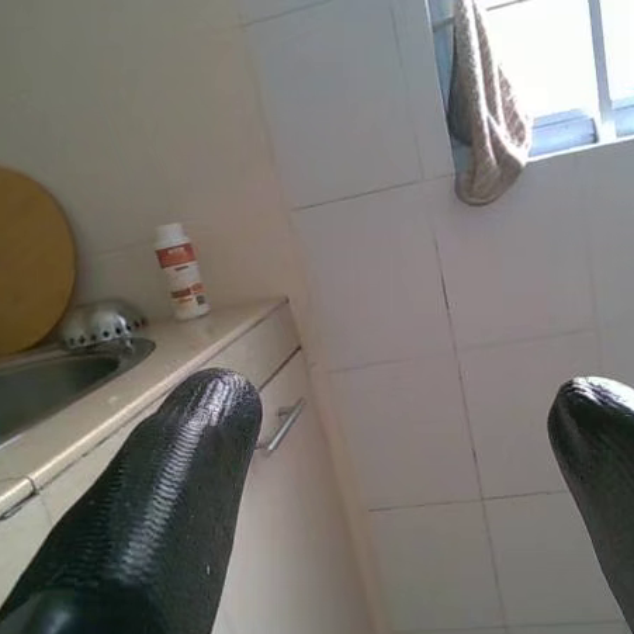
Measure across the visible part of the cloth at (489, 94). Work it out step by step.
True size: about 21.5 cm
Opposite edges: (489, 35), (489, 201)
Size in pixels = 201 - 35 = 166 px
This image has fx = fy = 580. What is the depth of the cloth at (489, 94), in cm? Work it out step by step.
Distance = focal length * true size / size in pixels = 580 * 21.5 / 166 = 75.1 cm
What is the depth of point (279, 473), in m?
0.688
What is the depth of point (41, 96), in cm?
81.2
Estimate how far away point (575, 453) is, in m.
0.093
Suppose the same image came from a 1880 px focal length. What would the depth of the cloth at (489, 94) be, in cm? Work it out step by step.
Distance = focal length * true size / size in pixels = 1880 * 21.5 / 166 = 243.5 cm
